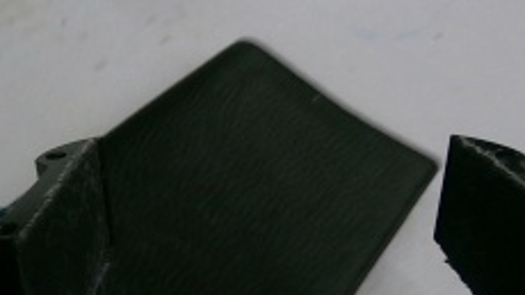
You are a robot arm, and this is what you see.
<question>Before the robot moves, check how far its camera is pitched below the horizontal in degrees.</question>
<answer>~49 degrees</answer>
